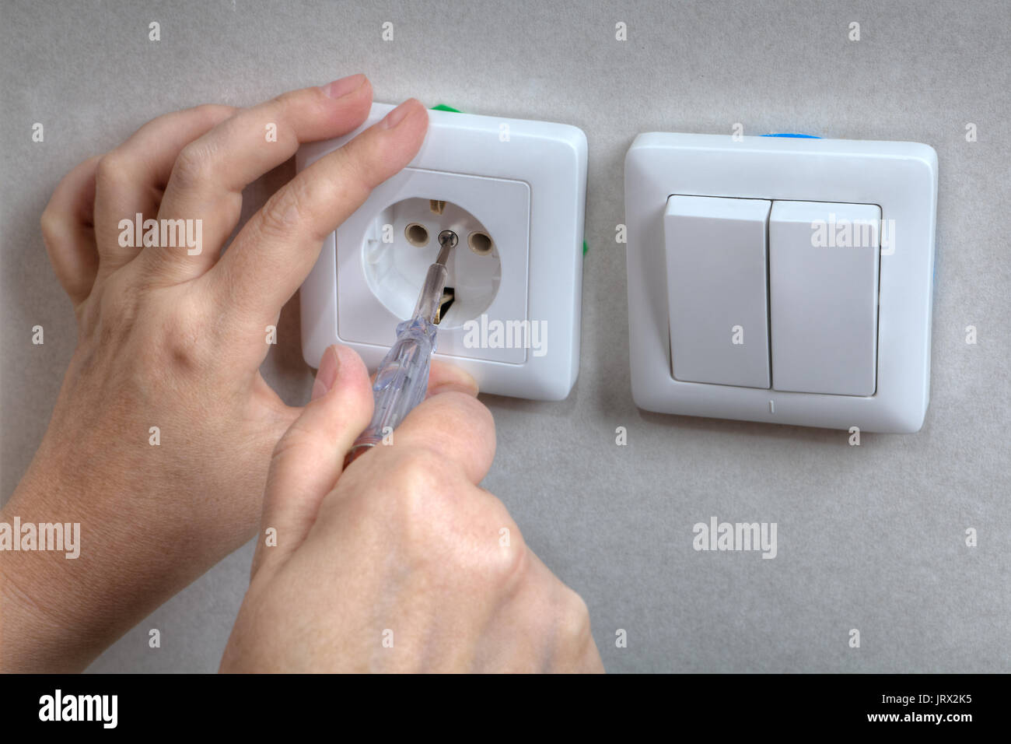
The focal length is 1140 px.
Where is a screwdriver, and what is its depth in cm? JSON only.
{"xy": [407, 357], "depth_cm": 32.6}
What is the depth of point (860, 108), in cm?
30.7
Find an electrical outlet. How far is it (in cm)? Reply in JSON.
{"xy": [486, 261], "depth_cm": 35.1}
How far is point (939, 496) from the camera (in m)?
0.336
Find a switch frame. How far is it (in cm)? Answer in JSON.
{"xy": [788, 180], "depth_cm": 30.5}
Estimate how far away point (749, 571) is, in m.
0.362
